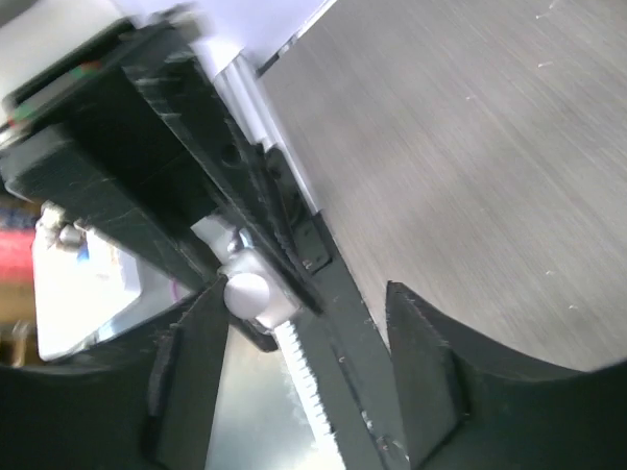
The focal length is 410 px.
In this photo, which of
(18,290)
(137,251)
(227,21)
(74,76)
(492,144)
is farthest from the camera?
(18,290)

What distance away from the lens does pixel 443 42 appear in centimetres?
47.1

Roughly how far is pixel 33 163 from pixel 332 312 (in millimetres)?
390

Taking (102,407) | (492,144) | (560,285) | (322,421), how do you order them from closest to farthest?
(102,407) < (560,285) < (492,144) < (322,421)

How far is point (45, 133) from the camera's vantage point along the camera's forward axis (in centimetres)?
12.7

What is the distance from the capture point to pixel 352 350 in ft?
1.496

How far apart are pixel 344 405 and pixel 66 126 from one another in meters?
0.402

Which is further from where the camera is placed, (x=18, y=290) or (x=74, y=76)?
(x=18, y=290)

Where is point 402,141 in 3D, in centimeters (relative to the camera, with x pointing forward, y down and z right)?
(47.7, -10.9, 10.3)

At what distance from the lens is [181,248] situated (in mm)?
161

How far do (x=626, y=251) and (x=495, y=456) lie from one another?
13.99 inches

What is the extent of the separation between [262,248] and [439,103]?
1.201 ft

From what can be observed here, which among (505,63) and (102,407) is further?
(505,63)

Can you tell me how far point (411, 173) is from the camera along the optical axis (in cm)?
46.1

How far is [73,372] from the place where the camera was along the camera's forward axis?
6.1cm

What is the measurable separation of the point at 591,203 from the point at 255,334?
331 millimetres

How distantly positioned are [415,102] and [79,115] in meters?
0.411

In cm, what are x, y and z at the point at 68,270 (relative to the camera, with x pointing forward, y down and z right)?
(78.9, 6.9, -47.6)

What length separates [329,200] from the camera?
0.519 meters

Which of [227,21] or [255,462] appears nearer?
[255,462]

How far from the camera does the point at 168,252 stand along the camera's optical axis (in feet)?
0.522

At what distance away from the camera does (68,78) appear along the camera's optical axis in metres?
0.133

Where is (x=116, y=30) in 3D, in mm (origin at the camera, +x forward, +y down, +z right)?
(134, -67, -65)
